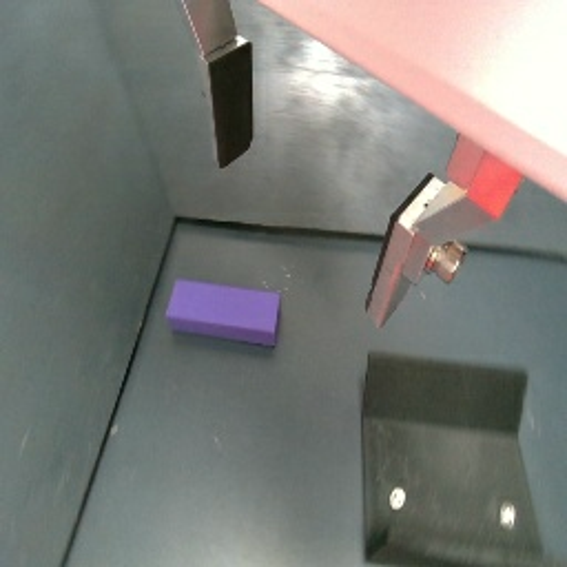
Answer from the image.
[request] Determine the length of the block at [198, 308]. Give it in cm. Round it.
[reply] 10 centimeters
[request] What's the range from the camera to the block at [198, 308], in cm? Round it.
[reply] 31 centimeters
